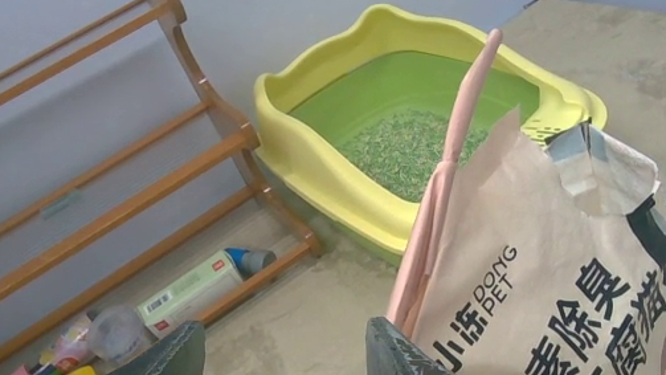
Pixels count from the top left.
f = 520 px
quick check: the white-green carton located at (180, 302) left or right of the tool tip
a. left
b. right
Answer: a.
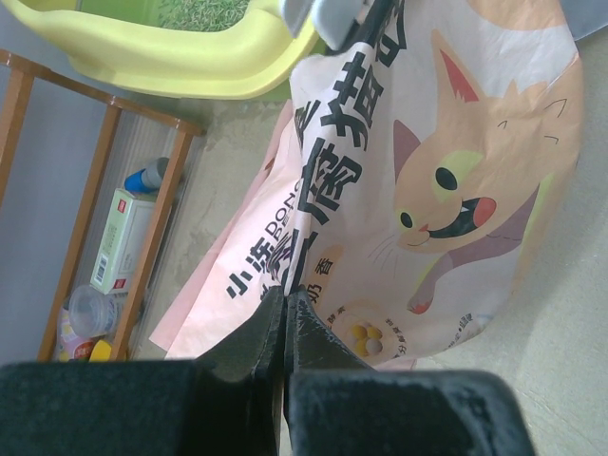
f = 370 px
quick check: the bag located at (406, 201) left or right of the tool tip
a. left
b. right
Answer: b.
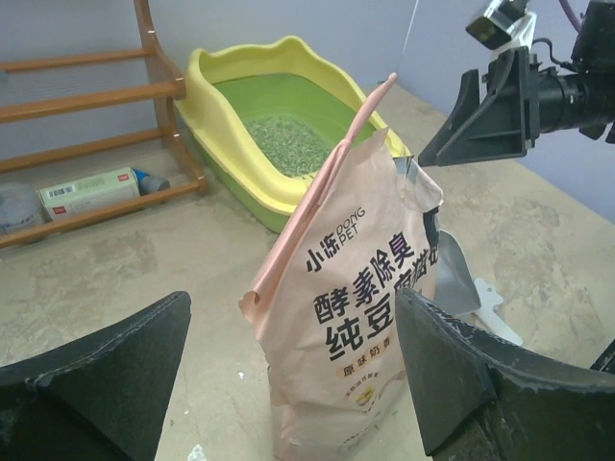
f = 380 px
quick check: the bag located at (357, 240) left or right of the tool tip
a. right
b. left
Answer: a.
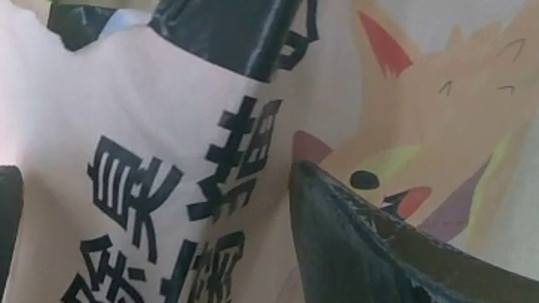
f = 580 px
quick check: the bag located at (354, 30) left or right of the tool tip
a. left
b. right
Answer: b.
